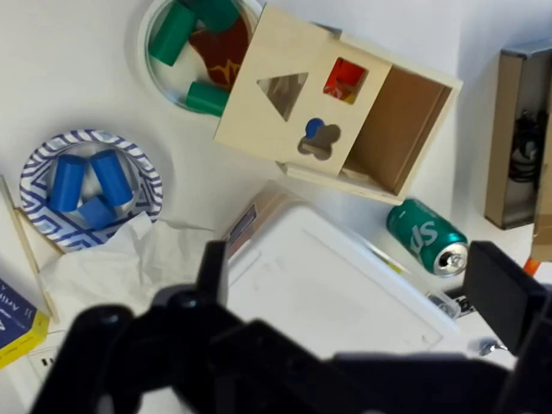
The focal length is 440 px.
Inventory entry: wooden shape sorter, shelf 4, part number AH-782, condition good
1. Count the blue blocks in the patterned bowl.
Three
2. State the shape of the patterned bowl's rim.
Round
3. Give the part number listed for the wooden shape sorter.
AH-782
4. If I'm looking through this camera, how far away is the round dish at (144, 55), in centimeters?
approximately 45.8 cm
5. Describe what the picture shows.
A white tabletop seen from above holds a wooden shape-sorter box, two bowls with blue and green blocks, a green soda can, a white plastic container, crumpled white tissue and some boxes, with black gripper parts in the foreground.
